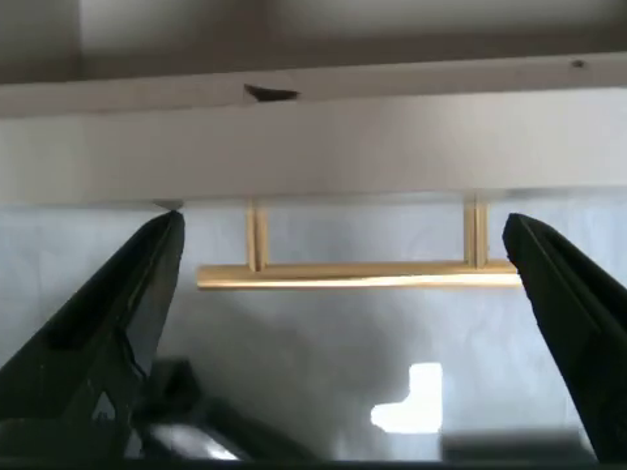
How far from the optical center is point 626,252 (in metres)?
0.261

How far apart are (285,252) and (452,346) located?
122 millimetres

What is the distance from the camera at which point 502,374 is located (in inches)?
10.63

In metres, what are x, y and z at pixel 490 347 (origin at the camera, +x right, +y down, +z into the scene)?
(0.111, 0.071, 0.266)

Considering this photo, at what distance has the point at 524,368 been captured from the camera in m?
0.268

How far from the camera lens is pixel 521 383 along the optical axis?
0.888ft

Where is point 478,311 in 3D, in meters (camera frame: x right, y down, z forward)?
(0.103, 0.048, 0.265)

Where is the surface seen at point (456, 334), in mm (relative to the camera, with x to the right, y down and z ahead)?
(90, 63, 267)

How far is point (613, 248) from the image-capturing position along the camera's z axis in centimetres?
25.9

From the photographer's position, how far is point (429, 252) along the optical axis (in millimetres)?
264

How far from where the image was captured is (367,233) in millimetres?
266

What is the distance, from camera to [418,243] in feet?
0.867

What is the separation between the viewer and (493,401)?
10.68 inches
